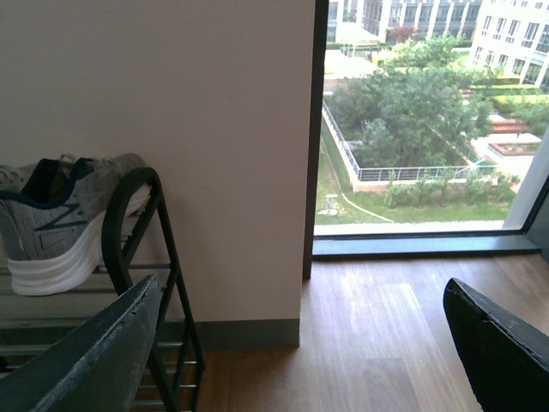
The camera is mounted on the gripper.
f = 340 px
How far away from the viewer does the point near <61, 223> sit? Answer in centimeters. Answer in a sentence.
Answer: The depth is 34.8 centimetres.
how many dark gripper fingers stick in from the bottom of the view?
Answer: two of them
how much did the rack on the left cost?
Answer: i can't tell the rack's price from a photo.
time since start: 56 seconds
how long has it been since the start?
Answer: it's been 56 seconds since the start.
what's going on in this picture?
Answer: it's an indoor spot with grey footwear on a dark metal rack by a pale wall, a wood-look floor, and a big window looking out on trees and buildings, with a dark gripper in the foreground.
